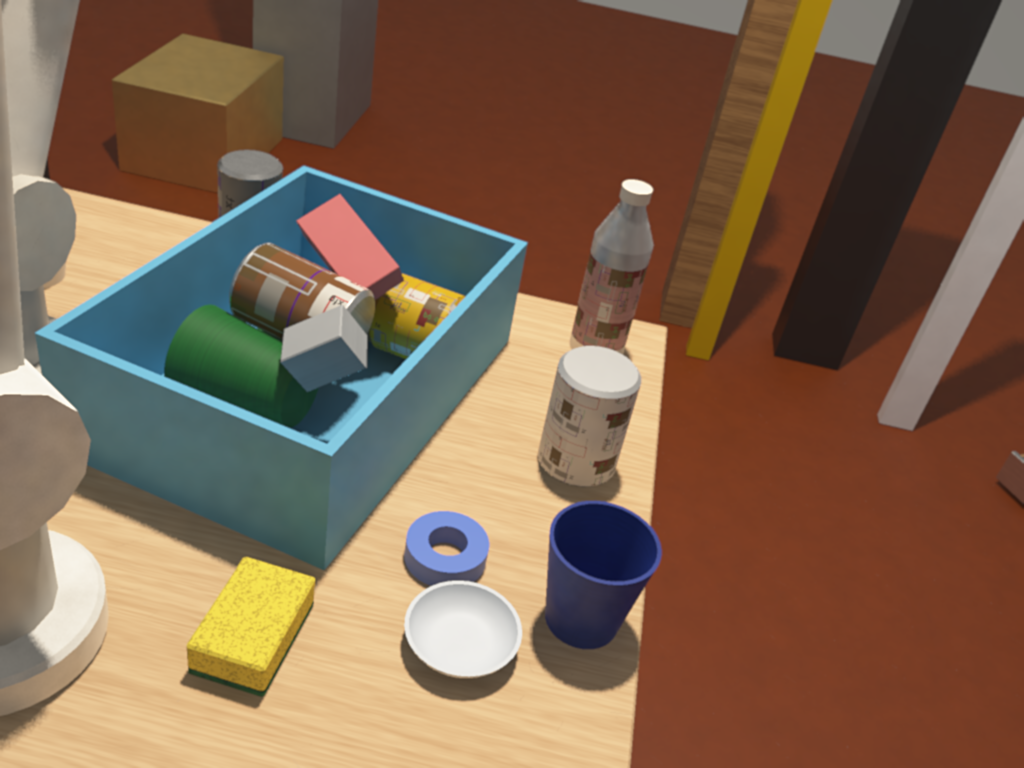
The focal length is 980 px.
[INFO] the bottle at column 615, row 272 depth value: 99cm
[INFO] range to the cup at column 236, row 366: 83cm
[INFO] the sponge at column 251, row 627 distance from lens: 67cm
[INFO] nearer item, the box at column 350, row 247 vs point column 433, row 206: The box at column 350, row 247
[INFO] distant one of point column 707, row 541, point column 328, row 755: Point column 707, row 541
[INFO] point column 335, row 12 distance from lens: 289cm
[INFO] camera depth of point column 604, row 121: 371cm
